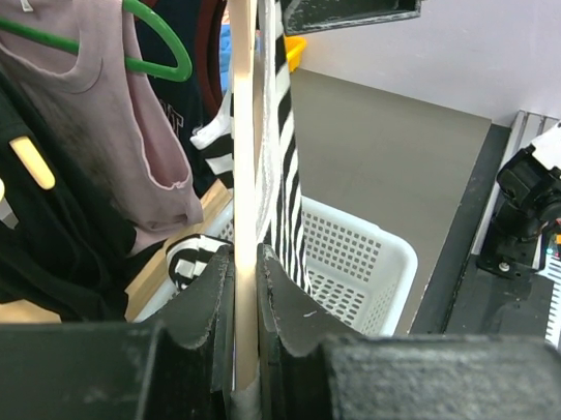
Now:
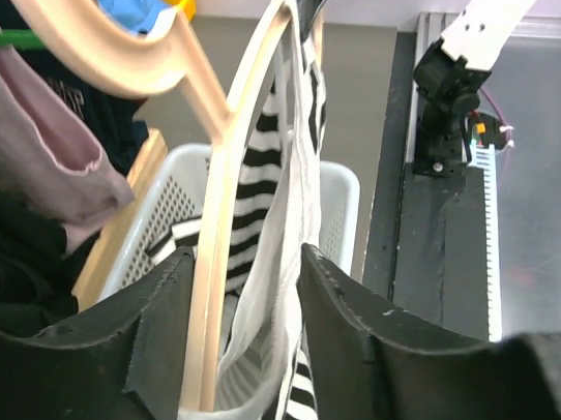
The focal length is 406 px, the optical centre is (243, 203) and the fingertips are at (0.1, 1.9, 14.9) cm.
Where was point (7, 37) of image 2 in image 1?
[145, 65]
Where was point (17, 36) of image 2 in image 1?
[153, 67]
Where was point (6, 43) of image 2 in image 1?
[142, 71]
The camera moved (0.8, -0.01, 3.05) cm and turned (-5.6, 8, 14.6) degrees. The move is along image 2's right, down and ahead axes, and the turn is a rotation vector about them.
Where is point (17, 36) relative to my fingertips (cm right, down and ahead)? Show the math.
In image 1: (153, 67)
Lens distortion: small, but the point shifts too little to triangulate reliably
Depth by eye ≈ 28.9 cm
Right of the camera ≈ -16.3 cm
Down from the camera ≈ -12.0 cm
From the fingertips = (right, down, depth) - fingertips = (-16.3, -12.0, 28.9) - (0.1, 1.9, 14.9) = (-16.4, -13.9, 14.0) cm
Between the fingers? no
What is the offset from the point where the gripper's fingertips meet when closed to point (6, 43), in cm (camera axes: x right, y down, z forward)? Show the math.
In image 1: (142, 71)
Lens distortion: small, but the point shifts too little to triangulate reliably
Depth by eye ≈ 29.3 cm
Right of the camera ≈ -17.3 cm
Down from the camera ≈ -11.7 cm
From the fingertips = (right, down, depth) - fingertips = (-17.3, -11.7, 29.3) - (0.1, 1.9, 14.9) = (-17.4, -13.6, 14.4) cm
Between the fingers? no
